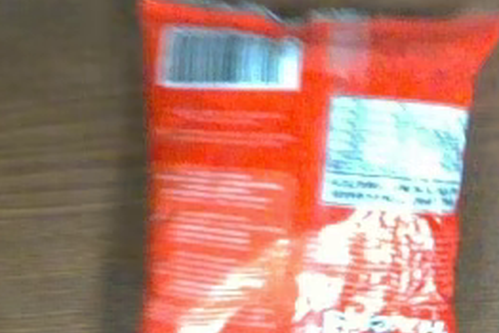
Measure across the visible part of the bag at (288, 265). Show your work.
Physical size ≈ 9.1 cm
Edge pixels: (148, 255), (452, 277)
Size in pixels = sqrt((452 - 148)^2 + (277 - 255)^2) = 305 px
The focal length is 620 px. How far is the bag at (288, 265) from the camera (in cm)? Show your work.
Distance from the camera = focal length * physical size / size in pixels = 620 * 9.1 / 305 = 18.5 cm
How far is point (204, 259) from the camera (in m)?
0.189
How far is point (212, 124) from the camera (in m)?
0.188
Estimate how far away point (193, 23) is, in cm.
20.0
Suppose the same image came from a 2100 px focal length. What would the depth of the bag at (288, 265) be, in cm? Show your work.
Distance from the camera = focal length * physical size / size in pixels = 2100 * 9.1 / 305 = 62.7 cm
